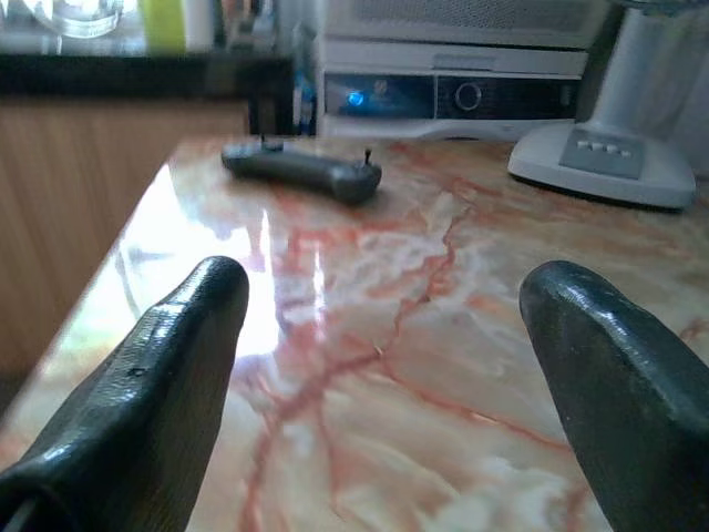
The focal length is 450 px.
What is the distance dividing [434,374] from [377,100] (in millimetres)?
559

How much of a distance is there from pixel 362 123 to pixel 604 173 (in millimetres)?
369

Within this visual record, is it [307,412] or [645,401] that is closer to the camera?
[645,401]

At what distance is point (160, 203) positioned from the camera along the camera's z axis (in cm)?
43.9

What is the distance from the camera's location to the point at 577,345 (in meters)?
0.079

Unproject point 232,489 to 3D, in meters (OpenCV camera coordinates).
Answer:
(-0.055, 0.102, 0.197)

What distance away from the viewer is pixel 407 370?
26.4cm

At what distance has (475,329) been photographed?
29.7cm

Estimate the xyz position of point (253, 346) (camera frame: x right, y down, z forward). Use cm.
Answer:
(-6.3, 5.2, 27.4)

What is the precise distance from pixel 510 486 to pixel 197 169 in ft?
1.507

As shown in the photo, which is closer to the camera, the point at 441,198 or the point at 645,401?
the point at 645,401

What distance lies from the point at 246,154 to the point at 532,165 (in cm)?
32.7

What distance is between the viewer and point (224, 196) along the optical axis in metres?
0.458

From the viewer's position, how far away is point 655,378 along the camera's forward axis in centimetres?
6.2

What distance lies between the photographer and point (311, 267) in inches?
13.80

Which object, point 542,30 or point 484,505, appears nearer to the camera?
point 484,505

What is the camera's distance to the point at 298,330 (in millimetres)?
287

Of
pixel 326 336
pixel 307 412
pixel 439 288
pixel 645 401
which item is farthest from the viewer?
pixel 439 288

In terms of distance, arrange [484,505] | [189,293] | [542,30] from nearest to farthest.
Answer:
[189,293], [484,505], [542,30]

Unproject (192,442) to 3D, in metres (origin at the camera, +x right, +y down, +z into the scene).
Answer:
(-0.026, 0.029, 0.071)

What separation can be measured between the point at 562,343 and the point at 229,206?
1.300 ft

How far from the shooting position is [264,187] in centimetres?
48.0

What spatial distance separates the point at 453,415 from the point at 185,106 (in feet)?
2.416
